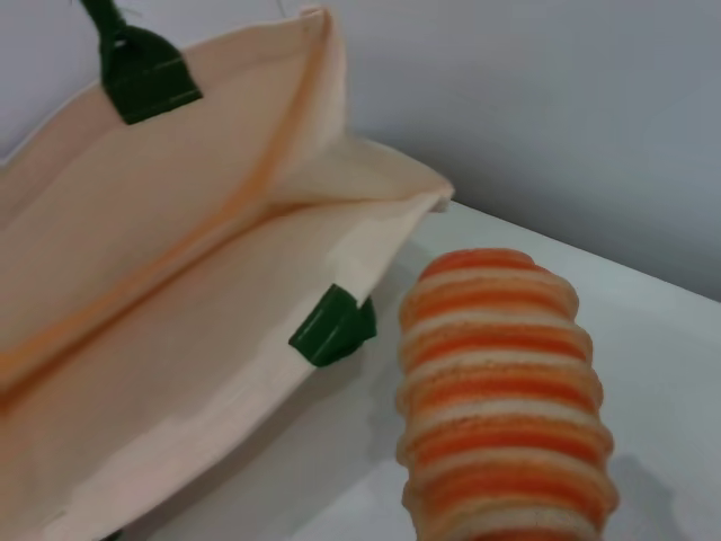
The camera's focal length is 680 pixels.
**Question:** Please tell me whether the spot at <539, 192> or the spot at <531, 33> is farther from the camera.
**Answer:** spot at <539, 192>

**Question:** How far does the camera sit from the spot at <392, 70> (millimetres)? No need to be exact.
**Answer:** 498

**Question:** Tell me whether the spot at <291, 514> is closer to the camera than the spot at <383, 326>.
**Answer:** yep

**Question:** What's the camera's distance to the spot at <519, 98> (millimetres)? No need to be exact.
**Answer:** 425

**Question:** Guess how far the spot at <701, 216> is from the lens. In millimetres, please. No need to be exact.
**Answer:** 383

